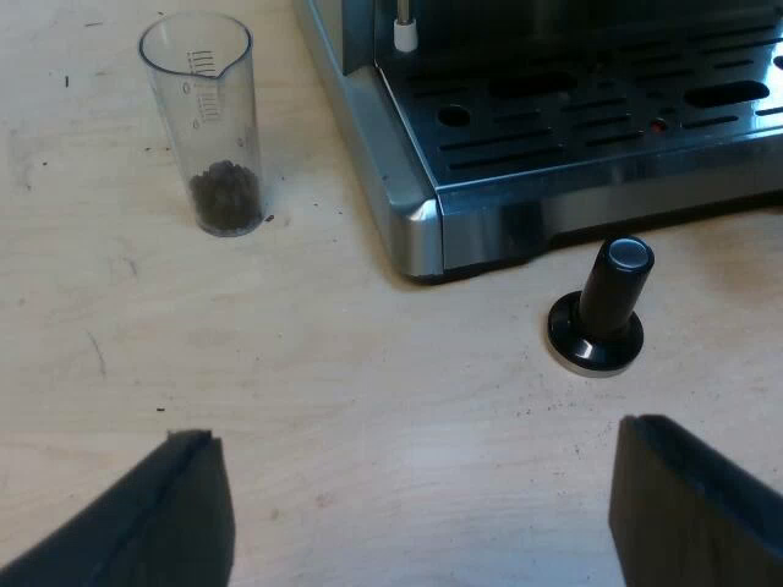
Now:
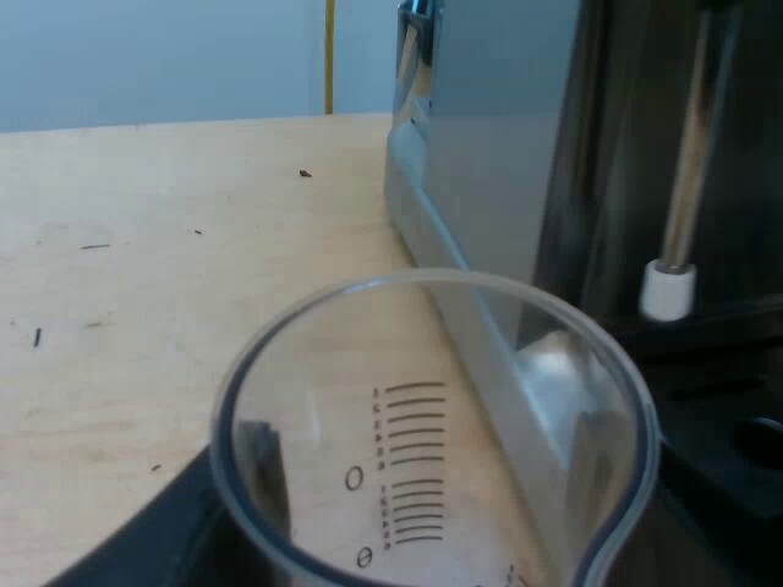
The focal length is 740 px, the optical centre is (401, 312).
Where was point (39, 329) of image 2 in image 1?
[68, 77]
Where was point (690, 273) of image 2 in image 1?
[413, 23]
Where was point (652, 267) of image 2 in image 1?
[395, 22]
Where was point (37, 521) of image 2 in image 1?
[88, 174]
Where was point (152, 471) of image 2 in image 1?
[147, 151]
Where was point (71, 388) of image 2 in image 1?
[94, 110]
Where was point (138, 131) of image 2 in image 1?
out of view
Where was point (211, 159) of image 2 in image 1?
out of view
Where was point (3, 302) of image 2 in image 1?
[41, 61]
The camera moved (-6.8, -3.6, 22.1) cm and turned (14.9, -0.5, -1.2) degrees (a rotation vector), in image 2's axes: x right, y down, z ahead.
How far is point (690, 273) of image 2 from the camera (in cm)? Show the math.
Match in image 1: (413, 23)
Lens distortion: small
Corrected for the turn = (413, 23) rotated by (-14.9, 0.5, 1.2) degrees = (422, 229)
Parallax in x = 422 - 690 = -268 px
Pixels from centre = 422 - 401 = 21 px
Depth = (focal length * move right - pixels from centre * move ahead) / parallax = (740 * (-6.8) - 21 * 22.1) / (-268) = (-5032 - 464.1) / (-268) = -5496.1 / (-268) = 20.5 cm
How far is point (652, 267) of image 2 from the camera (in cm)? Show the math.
Match in image 1: (395, 22)
Lens distortion: small
Corrected for the turn = (395, 22) rotated by (-14.9, 0.5, 1.2) degrees = (405, 228)
Parallax in x = 405 - 652 = -247 px
Pixels from centre = 405 - 401 = 4 px
Depth = (focal length * move right - pixels from centre * move ahead) / parallax = (740 * (-6.8) - 4 * 22.1) / (-247) = (-5032 - 88.4) / (-247) = -5120.4 / (-247) = 20.7 cm
